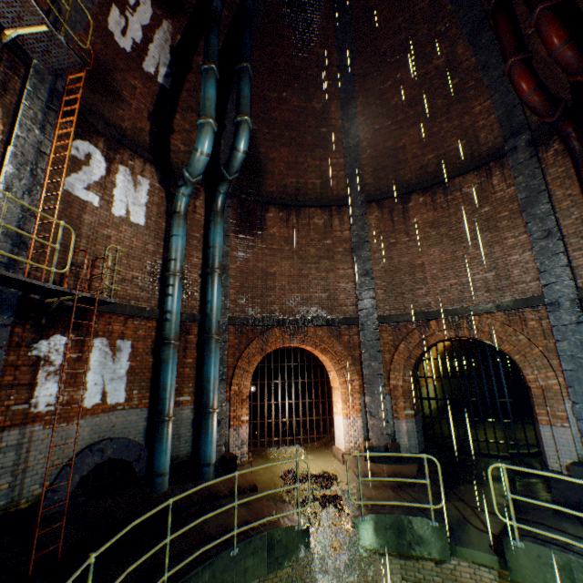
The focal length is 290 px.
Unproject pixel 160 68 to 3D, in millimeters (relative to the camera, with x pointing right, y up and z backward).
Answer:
(-4309, 7342, -9609)

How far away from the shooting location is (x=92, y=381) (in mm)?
6984

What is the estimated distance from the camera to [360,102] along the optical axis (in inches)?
475

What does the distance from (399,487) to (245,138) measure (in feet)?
35.7

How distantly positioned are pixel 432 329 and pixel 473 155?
6.29m

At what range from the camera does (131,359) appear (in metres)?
7.84

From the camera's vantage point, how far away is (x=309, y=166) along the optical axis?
12.5m

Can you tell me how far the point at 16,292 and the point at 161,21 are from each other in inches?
370

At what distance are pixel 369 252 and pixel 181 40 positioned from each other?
32.1 feet

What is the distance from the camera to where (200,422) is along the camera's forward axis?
842 cm

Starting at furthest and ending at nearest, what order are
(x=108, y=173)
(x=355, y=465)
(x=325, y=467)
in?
(x=325, y=467), (x=355, y=465), (x=108, y=173)

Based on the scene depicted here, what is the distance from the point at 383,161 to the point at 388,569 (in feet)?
42.3

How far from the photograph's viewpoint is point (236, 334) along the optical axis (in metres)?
10.1

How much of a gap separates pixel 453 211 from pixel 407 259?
87.7 inches

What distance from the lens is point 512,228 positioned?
29.8 ft

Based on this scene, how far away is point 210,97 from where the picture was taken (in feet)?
27.6

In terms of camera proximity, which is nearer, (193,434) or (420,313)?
(193,434)

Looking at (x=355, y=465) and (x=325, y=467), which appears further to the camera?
(x=325, y=467)

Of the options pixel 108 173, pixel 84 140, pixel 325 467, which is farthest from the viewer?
pixel 325 467

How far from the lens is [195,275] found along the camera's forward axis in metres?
9.74

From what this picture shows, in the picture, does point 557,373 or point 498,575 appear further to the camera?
point 557,373

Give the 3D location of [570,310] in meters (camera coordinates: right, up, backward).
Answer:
(7.27, -0.49, -7.59)

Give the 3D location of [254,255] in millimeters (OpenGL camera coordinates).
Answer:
(-1406, 1371, -11109)
